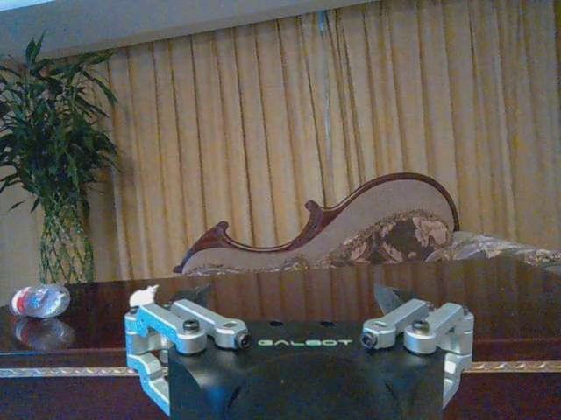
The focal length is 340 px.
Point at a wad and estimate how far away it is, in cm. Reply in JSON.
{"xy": [145, 296], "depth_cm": 63.1}
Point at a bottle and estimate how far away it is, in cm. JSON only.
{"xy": [39, 301], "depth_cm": 64.8}
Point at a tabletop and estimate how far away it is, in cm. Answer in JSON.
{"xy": [351, 285], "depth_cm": 68.3}
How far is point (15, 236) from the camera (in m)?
2.707
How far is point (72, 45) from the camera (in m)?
2.514
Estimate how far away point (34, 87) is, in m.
2.106
